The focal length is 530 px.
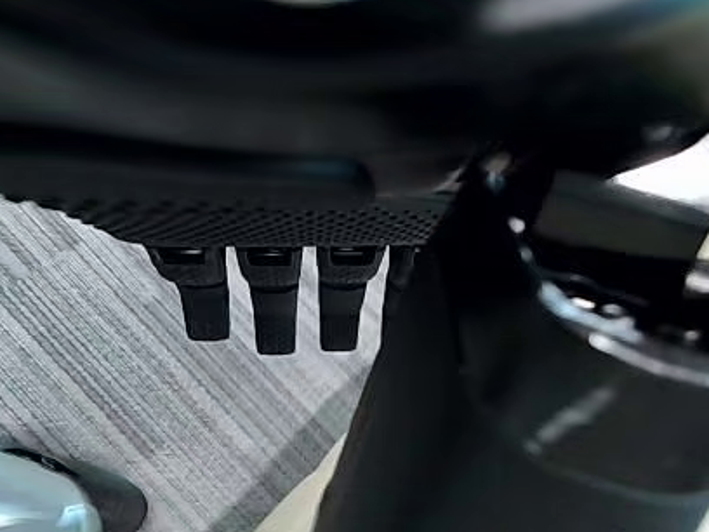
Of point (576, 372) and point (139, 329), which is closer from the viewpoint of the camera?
point (576, 372)

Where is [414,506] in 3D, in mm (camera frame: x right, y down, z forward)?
(8, 31, 67)

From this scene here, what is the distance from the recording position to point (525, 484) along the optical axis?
0.060 meters

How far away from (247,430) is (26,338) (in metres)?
0.261

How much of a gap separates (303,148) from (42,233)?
62.6 centimetres

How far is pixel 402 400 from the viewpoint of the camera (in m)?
0.070

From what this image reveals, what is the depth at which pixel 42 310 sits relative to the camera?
56.0 centimetres

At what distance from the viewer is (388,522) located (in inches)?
2.79

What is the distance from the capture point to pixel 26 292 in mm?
559

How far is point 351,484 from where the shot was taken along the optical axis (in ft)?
0.260

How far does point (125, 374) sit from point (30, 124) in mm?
582

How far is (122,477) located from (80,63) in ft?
1.898

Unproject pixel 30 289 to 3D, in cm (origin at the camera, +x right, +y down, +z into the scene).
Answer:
(-36.0, 2.6, 56.1)

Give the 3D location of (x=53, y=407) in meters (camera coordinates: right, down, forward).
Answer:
(-0.325, 0.153, 0.539)

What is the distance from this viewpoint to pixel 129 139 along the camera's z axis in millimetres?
59

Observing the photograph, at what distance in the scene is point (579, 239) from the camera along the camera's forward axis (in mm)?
63

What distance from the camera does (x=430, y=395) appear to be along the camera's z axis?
0.066m

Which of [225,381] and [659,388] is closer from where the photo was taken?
[659,388]

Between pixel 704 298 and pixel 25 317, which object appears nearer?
pixel 704 298

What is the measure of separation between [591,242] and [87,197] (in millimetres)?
64

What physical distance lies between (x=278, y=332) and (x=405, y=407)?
111 millimetres
